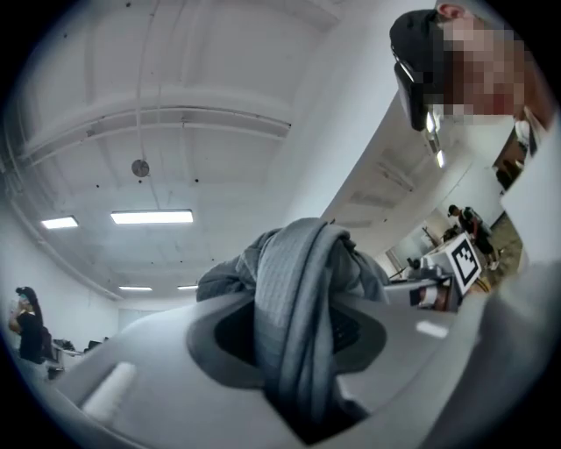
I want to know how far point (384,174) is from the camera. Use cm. 296.2
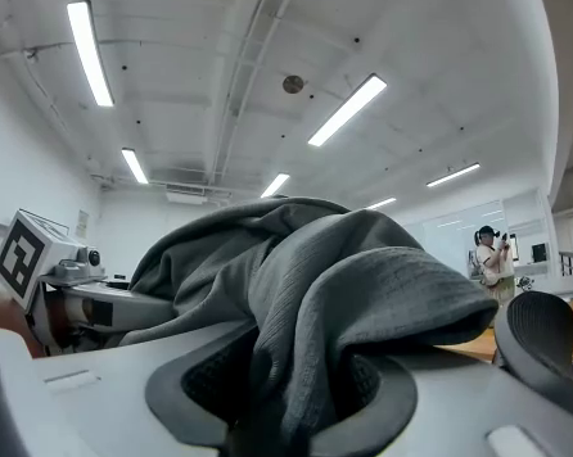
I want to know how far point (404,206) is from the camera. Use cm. 522.3
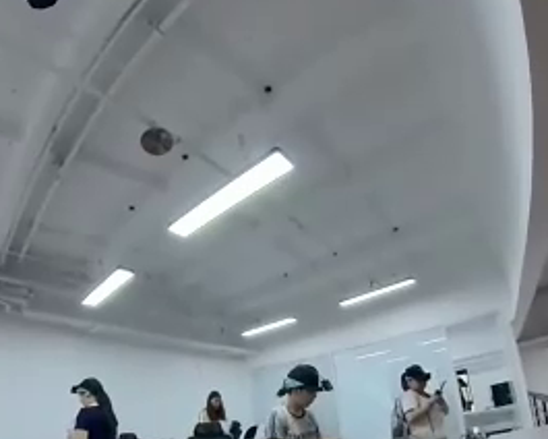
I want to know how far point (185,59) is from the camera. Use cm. 226.1
